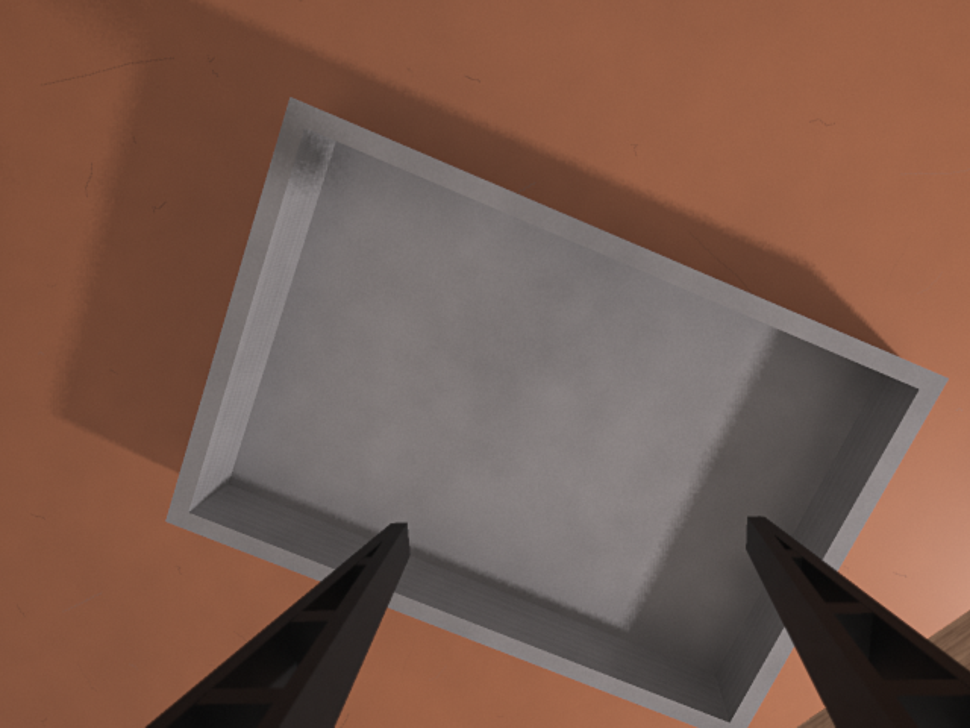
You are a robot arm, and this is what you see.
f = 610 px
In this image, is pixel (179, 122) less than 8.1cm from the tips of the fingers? No.
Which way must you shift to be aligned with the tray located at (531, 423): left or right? Left, judging by the image.
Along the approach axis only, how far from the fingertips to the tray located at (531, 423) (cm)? Estimated 7.0cm.
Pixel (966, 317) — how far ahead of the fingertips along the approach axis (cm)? About 7.1cm, forward only.
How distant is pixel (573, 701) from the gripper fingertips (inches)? Around 5.2in to pixel (573, 701).
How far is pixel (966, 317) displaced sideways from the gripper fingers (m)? Roughly 0.130m right.
